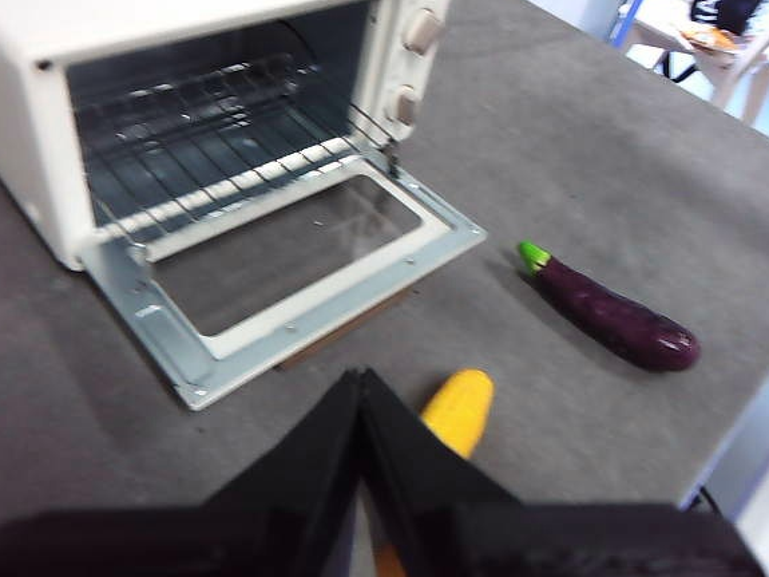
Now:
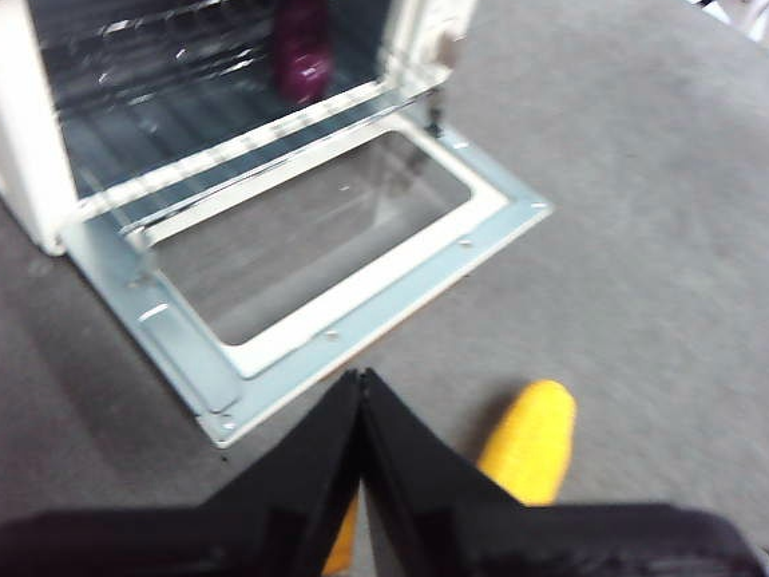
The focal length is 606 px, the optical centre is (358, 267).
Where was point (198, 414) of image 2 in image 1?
[177, 384]
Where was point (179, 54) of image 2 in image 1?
[186, 116]
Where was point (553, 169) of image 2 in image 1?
[501, 207]
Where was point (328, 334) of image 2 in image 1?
[287, 328]
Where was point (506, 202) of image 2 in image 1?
[448, 229]
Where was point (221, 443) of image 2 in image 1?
[194, 406]
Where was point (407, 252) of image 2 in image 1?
[359, 267]
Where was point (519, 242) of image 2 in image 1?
[466, 266]
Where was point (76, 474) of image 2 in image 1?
[83, 438]
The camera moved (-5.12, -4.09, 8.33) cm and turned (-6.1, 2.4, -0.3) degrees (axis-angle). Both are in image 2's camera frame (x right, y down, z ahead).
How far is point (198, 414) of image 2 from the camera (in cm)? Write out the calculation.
Same point in image 1: (177, 384)
Lens distortion: small
With the camera's turn undone = (177, 384) rotated by (6.1, -2.4, 0.3) degrees = (151, 318)
Parallax in y = 318 - 414 = -96 px
Pixels from centre = 318 - 267 = 51 px
Depth = (focal length * move down - pixels from centre * move ahead) / parallax = (606 * (-4.09) - 51 * 8.33) / (-96) = (-2478.54 - 424.83) / (-96) = -2903.37 / (-96) = 30.2 cm
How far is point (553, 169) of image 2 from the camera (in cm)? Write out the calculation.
Same point in image 1: (501, 207)
Lens distortion: small
With the camera's turn undone = (501, 207) rotated by (6.1, -2.4, 0.3) degrees = (477, 142)
Parallax in x = 477 - 553 = -76 px
Pixels from centre = 477 - 358 = 119 px
Depth = (focal length * move right - pixels from centre * move ahead) / parallax = (606 * (-5.12) - 119 * 8.33) / (-76) = (-3102.72 - 991.27) / (-76) = -4093.99 / (-76) = 53.9 cm
